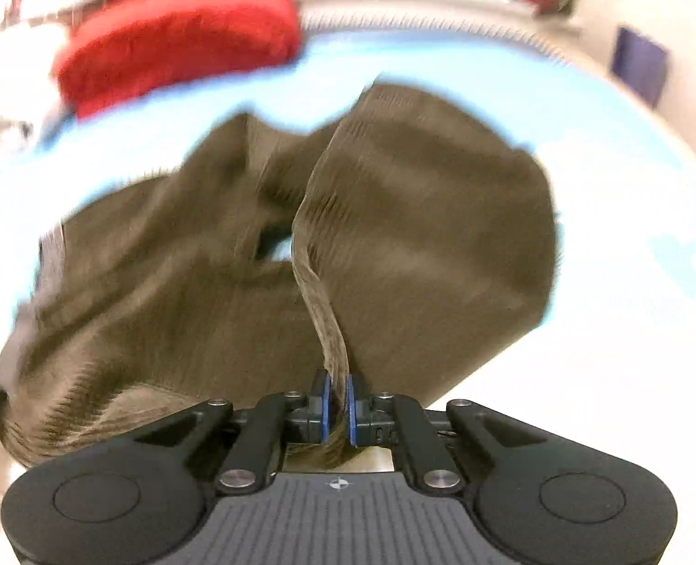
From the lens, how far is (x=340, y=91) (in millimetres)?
478

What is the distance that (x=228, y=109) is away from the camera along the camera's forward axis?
47.8 cm

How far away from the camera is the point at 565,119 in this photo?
1.393 ft

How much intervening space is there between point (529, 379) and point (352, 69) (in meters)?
0.55

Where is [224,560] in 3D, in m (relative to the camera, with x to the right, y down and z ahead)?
(-0.017, 0.039, 0.035)

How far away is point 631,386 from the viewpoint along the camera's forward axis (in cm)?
20.7

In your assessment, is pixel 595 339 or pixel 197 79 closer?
pixel 595 339

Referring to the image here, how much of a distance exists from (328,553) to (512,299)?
25.2 centimetres

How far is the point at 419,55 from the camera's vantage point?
1.834 feet

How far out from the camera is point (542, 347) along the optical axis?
238 millimetres

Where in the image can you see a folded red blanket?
(178, 39)

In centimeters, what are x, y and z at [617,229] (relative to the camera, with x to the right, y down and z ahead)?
(30.5, -6.4, 29.9)

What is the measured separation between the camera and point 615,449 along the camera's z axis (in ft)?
0.60

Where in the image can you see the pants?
(436, 219)

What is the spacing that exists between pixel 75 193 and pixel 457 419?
58.9cm

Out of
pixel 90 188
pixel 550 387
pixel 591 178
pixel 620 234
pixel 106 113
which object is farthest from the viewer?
pixel 106 113

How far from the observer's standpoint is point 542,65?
1.818 ft

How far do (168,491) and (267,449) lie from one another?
0.077 feet

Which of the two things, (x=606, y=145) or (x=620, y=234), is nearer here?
(x=620, y=234)
